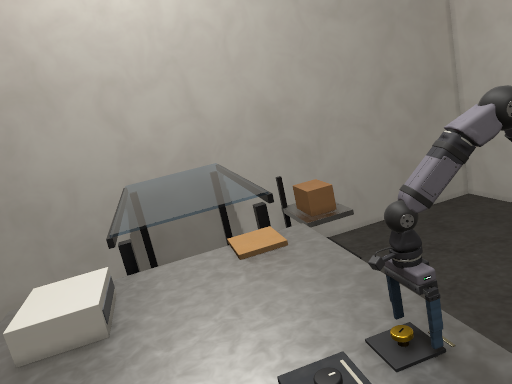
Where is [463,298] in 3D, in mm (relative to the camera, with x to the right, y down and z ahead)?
(1313, 674, 2548)

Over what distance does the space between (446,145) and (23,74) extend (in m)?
3.29

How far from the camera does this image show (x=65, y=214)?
3.37 meters

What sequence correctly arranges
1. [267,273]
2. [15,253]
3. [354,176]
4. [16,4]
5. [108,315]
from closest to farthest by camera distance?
[108,315] → [267,273] → [16,4] → [15,253] → [354,176]

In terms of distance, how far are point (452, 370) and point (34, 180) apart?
3317mm

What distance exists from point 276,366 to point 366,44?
3541 mm

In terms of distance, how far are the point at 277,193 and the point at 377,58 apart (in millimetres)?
1625

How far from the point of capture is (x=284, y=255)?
1.63m

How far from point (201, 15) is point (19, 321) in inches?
113.22

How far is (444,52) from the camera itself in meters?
4.07

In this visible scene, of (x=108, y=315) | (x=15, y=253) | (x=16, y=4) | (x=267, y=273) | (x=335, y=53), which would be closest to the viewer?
(x=108, y=315)

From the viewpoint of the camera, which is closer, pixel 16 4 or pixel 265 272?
pixel 265 272

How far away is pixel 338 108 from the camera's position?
152.21 inches

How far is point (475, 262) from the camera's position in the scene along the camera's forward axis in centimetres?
295.0

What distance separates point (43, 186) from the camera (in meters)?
3.30

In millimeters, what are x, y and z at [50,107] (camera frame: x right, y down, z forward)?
(-1642, -675, 3217)

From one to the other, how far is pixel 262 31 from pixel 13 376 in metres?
3.17

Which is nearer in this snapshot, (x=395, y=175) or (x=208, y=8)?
(x=208, y=8)

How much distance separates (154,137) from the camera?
3.46m

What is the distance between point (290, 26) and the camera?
3.62m

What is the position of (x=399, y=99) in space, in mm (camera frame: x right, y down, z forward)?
(1434, -924, 4022)

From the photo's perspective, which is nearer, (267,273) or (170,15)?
(267,273)

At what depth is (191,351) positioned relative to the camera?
1115 millimetres
